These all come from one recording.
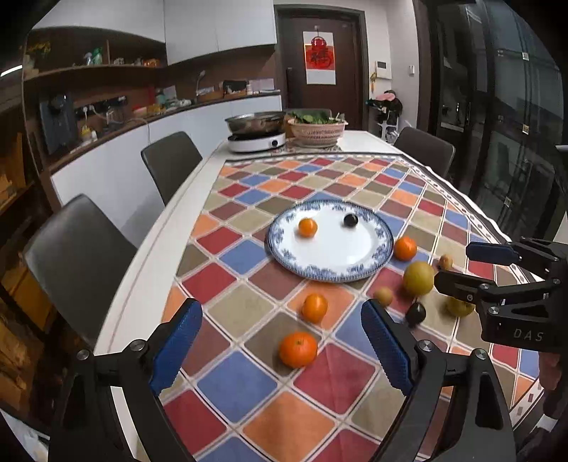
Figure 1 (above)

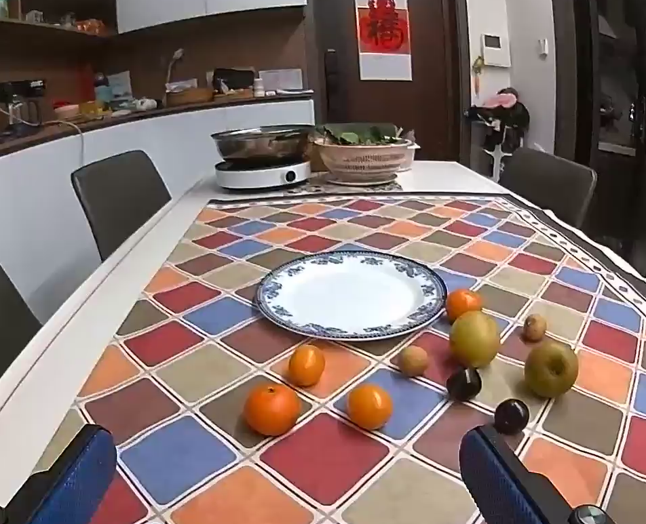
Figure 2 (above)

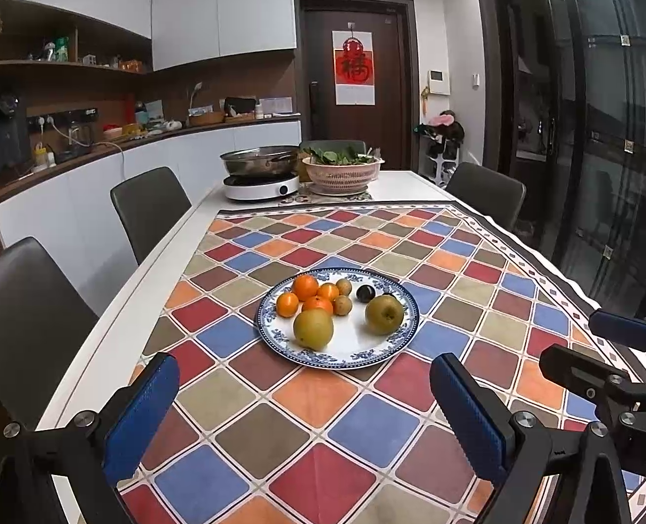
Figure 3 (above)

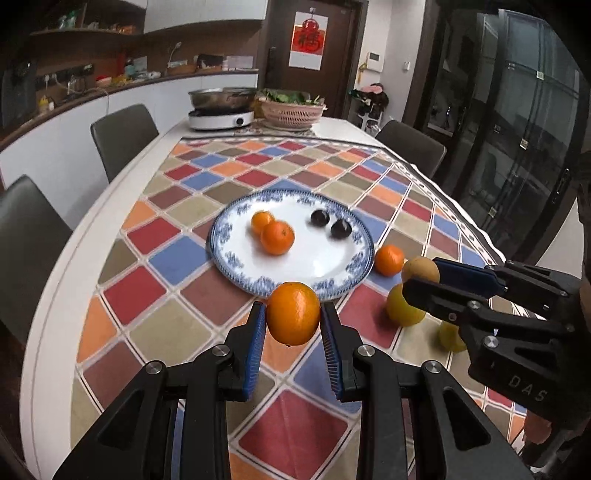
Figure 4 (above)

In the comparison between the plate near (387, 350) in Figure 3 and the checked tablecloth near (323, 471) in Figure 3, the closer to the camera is the checked tablecloth.
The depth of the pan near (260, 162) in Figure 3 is 85.3 centimeters.
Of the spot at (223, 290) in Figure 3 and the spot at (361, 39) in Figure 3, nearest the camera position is the spot at (223, 290) in Figure 3.
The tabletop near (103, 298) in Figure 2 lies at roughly 50.7 centimeters from the camera.
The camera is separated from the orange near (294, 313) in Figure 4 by 11.0 centimeters.
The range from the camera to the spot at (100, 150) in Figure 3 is 106.9 centimeters.
